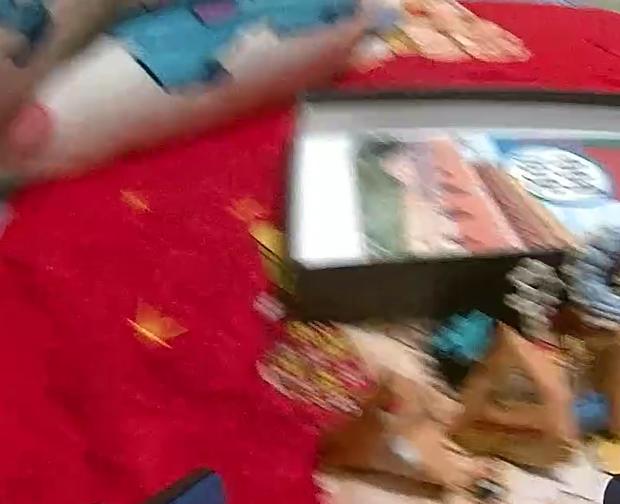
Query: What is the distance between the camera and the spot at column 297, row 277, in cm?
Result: ~29.5 cm
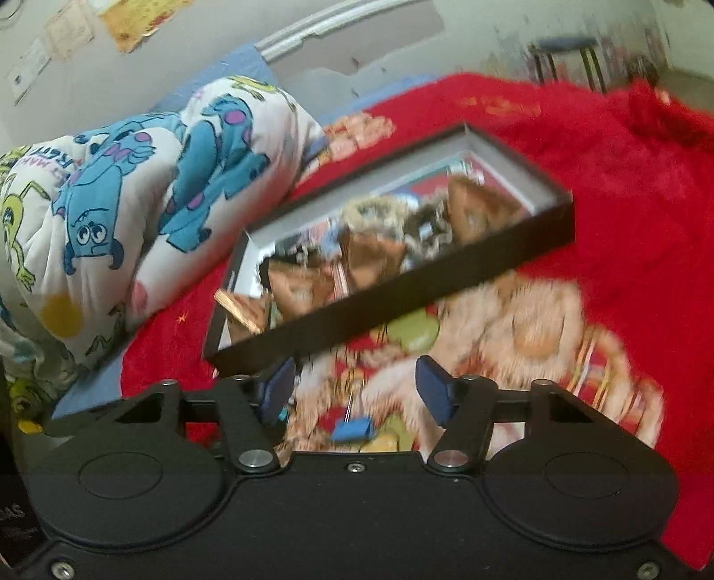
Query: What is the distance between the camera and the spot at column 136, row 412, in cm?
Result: ~6.9 cm
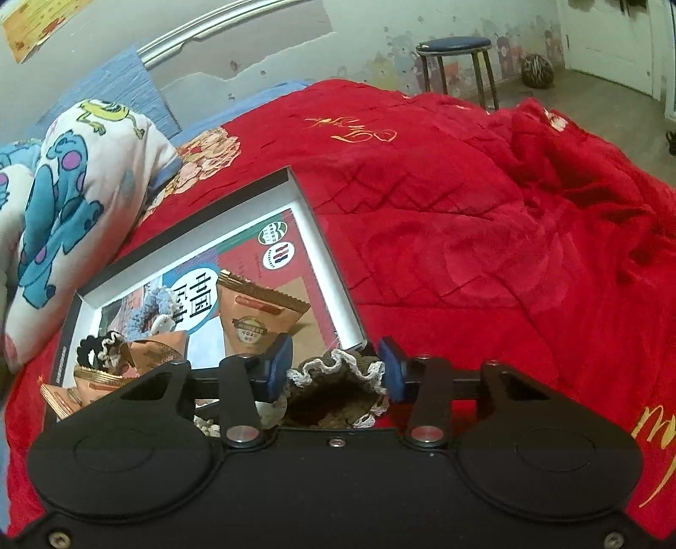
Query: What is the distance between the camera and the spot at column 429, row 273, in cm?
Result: ~21.3 cm
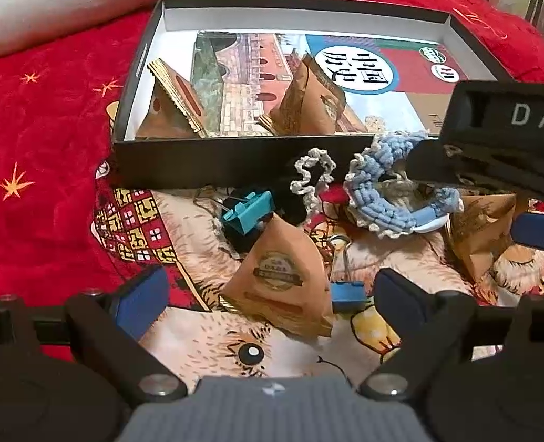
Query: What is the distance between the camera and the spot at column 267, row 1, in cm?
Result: ~35.6 cm
